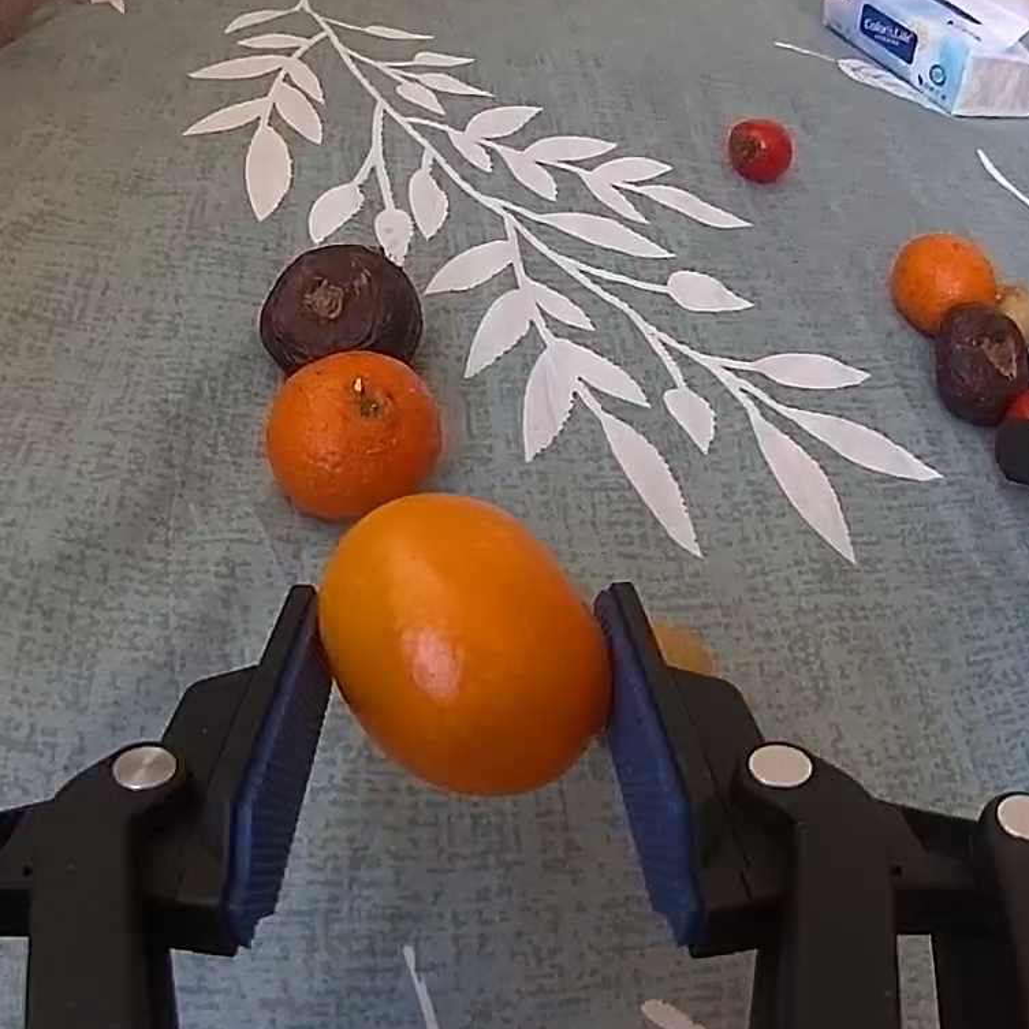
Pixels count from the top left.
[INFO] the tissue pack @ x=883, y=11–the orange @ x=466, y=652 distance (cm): 48.6
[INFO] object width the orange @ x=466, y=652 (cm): 3.2
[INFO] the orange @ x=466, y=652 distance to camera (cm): 9.6
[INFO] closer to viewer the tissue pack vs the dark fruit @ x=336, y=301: dark fruit
